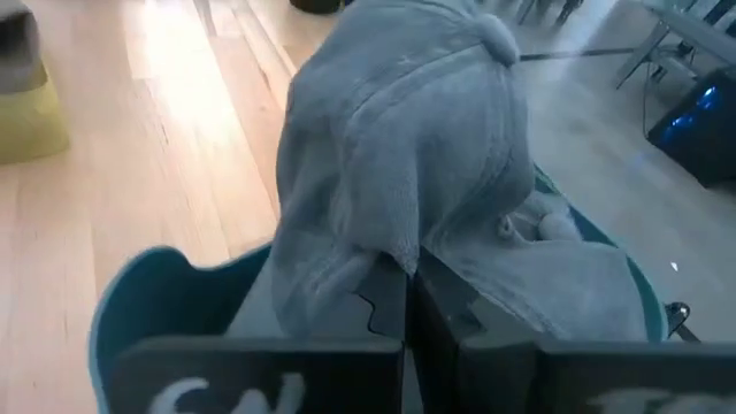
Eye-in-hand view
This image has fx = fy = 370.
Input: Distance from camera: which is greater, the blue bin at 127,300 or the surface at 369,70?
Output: blue bin at 127,300
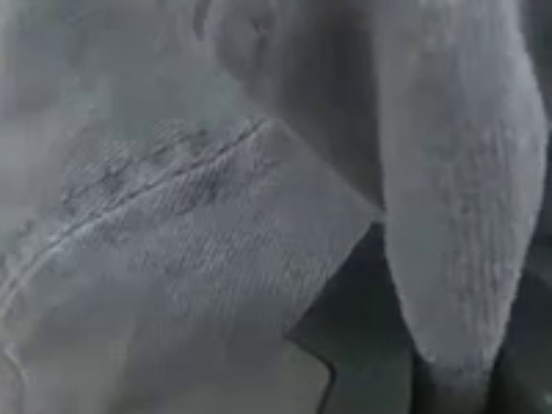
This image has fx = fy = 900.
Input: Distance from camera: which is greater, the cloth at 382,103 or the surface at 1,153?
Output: surface at 1,153
